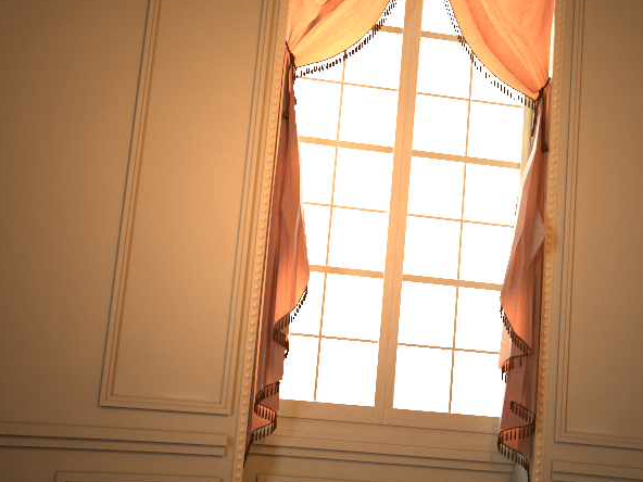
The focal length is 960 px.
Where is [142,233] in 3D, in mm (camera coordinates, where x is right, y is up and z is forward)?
(-760, 31, 4110)

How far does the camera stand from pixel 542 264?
4506 mm

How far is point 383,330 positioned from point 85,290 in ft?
4.69

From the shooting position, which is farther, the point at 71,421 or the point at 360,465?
the point at 360,465

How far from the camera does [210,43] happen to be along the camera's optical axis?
14.2ft

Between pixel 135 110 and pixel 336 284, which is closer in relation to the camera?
pixel 135 110

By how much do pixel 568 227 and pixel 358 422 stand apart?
1341 mm

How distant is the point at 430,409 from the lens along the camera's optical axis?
15.1 ft

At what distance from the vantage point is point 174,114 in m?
4.22

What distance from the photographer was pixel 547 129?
462 cm

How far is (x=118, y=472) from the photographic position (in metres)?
3.98

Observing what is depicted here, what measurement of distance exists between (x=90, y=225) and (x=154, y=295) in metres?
0.40

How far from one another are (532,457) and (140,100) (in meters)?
2.36

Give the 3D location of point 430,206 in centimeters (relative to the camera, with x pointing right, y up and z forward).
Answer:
(54, 17, 473)

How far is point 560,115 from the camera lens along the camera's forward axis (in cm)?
459

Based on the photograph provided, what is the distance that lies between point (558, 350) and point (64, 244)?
224 centimetres

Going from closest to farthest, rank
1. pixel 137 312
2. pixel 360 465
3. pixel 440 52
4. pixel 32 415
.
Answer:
1. pixel 32 415
2. pixel 137 312
3. pixel 360 465
4. pixel 440 52

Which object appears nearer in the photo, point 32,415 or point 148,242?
point 32,415

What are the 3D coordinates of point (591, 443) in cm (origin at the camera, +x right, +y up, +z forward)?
(121, -91, 432)

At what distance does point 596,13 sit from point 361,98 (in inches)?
48.0

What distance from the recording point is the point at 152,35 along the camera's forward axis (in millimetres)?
4194

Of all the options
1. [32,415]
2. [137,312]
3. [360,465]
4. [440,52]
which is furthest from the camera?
[440,52]

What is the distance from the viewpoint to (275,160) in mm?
4375
